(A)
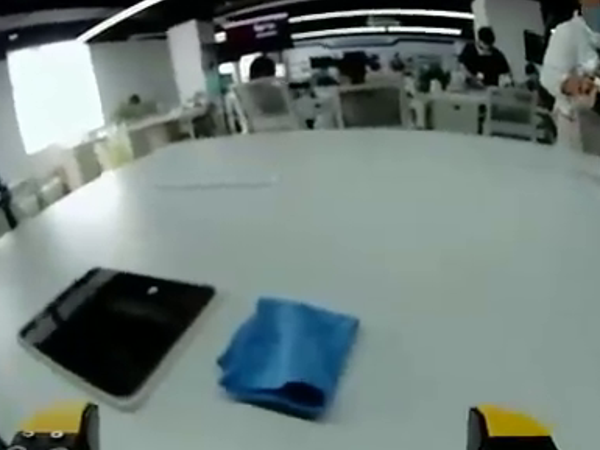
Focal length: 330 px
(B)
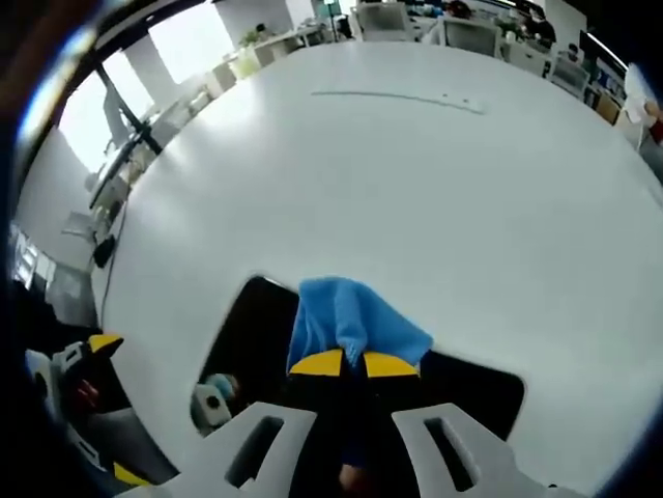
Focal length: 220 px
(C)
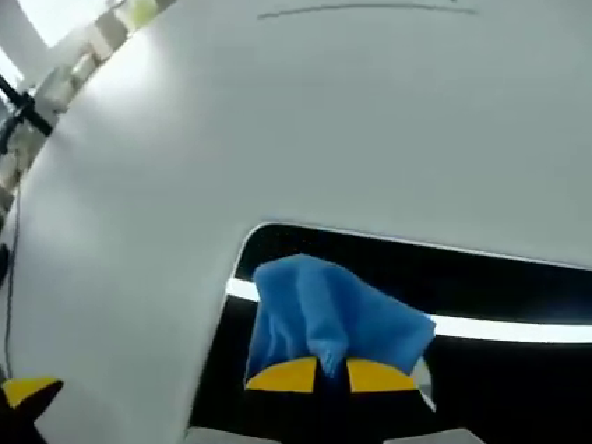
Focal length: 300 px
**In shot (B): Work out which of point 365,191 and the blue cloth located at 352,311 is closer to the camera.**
the blue cloth located at 352,311

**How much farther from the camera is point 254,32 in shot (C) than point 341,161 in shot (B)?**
105 millimetres

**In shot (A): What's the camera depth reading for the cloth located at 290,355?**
219 millimetres

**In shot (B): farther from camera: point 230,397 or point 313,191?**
point 313,191

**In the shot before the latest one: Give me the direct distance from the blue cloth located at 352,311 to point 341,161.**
160 millimetres

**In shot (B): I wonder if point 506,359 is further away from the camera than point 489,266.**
no

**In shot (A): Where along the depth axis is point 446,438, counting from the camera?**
165 millimetres

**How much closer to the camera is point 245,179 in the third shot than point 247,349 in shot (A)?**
41 millimetres

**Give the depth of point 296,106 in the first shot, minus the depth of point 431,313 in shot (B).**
2111 millimetres

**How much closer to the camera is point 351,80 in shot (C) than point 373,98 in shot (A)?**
1656 millimetres

